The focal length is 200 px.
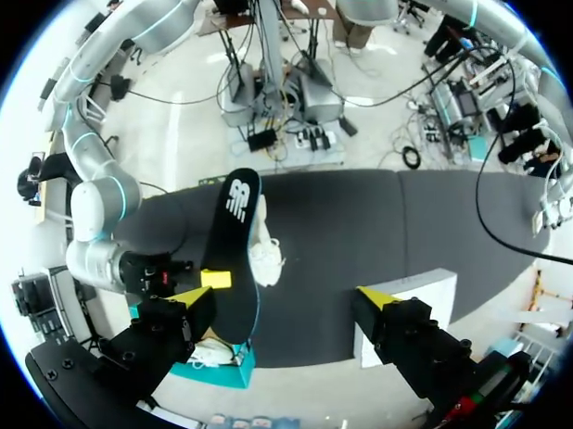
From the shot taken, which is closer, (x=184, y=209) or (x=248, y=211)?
(x=248, y=211)

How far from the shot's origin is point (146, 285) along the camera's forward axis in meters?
0.198

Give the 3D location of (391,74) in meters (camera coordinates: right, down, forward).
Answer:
(1.028, -1.374, 1.343)

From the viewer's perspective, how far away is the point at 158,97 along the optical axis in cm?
146.7

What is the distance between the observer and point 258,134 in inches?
49.40

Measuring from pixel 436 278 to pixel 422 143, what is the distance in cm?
134.9

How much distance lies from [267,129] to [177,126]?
2.924ft

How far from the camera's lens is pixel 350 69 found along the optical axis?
4.480 feet

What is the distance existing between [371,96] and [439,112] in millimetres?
730

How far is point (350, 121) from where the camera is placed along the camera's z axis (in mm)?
1349

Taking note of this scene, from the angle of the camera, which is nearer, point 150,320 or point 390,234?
point 150,320

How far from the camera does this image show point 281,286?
0.596 metres

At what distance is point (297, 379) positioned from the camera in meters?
0.673

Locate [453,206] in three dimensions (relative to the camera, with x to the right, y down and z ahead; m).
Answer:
(0.672, -0.035, 0.573)

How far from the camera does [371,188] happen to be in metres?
0.592

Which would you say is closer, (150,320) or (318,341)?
(150,320)

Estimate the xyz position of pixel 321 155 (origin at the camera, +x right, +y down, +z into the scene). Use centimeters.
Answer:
(23.2, -39.6, 125.4)

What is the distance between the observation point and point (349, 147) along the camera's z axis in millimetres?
1343

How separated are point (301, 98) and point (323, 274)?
107.4cm

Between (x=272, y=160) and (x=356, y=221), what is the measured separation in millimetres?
843

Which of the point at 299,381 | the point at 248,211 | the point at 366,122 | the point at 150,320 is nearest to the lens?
the point at 150,320

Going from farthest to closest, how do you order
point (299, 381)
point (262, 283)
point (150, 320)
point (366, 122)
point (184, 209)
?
point (366, 122) → point (299, 381) → point (184, 209) → point (262, 283) → point (150, 320)

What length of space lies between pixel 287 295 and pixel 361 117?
1415 millimetres
